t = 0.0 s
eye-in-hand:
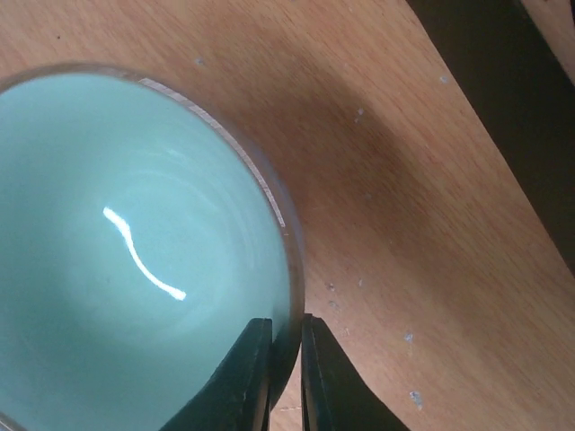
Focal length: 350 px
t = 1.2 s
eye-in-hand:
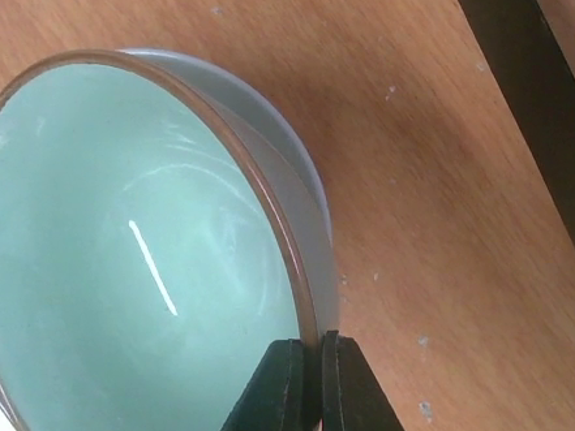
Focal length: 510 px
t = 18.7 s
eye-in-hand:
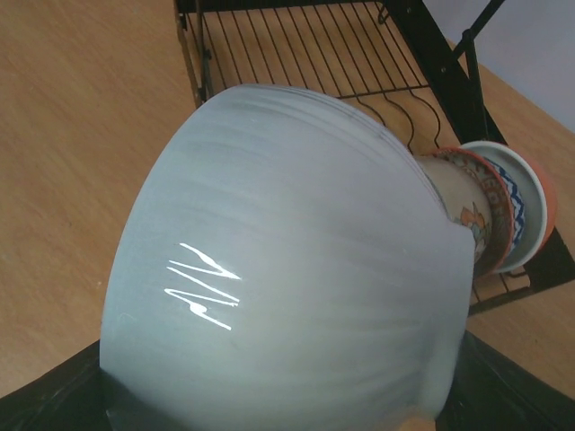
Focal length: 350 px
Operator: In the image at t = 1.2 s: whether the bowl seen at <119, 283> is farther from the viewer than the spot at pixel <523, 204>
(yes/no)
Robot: No
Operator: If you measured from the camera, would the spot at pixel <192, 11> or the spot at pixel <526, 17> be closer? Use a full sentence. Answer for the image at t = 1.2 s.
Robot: Between the spot at pixel <192, 11> and the spot at pixel <526, 17>, the lens is nearest to the spot at pixel <526, 17>.
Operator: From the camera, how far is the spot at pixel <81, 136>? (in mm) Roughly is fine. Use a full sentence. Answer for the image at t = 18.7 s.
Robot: The camera sees the spot at pixel <81, 136> at a depth of 350 mm.
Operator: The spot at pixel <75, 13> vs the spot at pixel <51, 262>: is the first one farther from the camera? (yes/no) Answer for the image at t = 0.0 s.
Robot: Yes
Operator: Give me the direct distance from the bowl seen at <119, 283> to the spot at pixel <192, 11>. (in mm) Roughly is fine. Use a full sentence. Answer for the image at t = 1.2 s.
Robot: The bowl seen at <119, 283> and the spot at pixel <192, 11> sit about 124 mm from each other.
